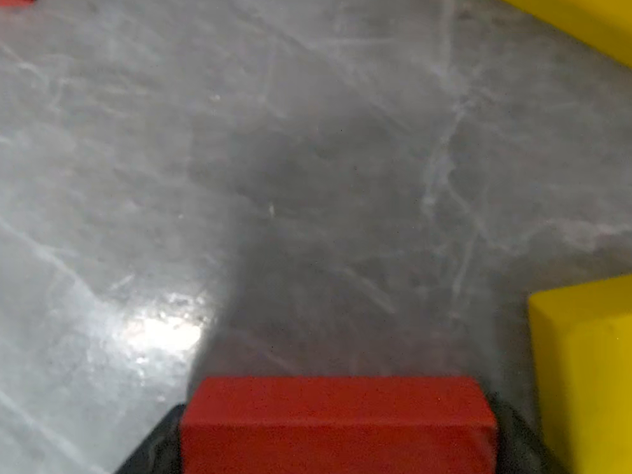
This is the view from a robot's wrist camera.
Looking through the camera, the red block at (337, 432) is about 3.3 inches away.
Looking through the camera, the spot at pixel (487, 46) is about 3.1 inches away.
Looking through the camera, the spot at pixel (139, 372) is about 3.9 inches away.
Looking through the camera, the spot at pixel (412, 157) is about 3.4 inches away.
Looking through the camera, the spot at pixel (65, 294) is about 3.7 inches away.
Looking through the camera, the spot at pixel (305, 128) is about 3.3 inches away.
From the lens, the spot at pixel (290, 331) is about 3.8 inches away.
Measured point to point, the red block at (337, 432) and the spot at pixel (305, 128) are 2.1 inches apart.
